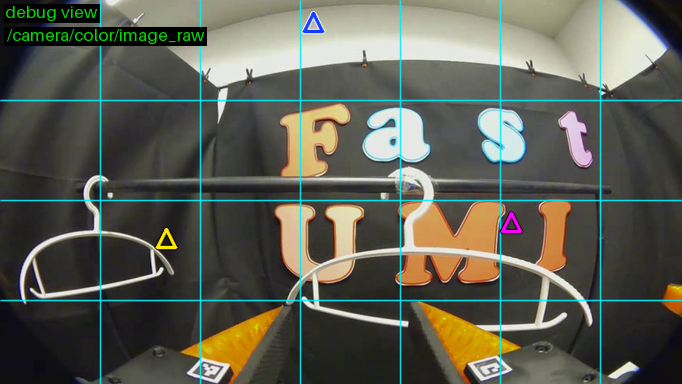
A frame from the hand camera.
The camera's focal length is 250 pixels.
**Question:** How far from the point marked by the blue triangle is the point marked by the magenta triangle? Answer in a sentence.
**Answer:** The real-world distance between the point marked by the magenta triangle and the point marked by the blue triangle is approximately 1.445m.

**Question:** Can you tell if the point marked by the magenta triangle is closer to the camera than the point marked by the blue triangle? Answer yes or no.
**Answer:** Yes

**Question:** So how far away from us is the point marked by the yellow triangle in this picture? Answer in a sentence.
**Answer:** The point marked by the yellow triangle lies at roughly 0.742m from the camera.

